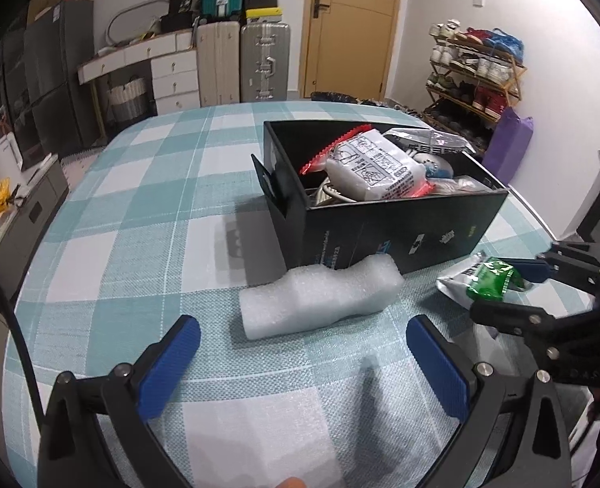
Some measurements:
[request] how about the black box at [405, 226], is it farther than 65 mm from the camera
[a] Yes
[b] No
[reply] a
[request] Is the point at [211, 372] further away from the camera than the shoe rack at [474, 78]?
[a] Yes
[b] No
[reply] b
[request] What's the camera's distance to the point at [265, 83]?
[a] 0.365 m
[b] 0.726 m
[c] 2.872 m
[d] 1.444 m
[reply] d
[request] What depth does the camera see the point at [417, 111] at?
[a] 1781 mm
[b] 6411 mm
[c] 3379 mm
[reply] a
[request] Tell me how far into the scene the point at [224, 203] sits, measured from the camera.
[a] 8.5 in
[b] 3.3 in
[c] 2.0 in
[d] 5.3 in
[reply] a
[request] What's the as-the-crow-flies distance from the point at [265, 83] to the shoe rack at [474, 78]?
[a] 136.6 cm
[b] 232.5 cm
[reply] a
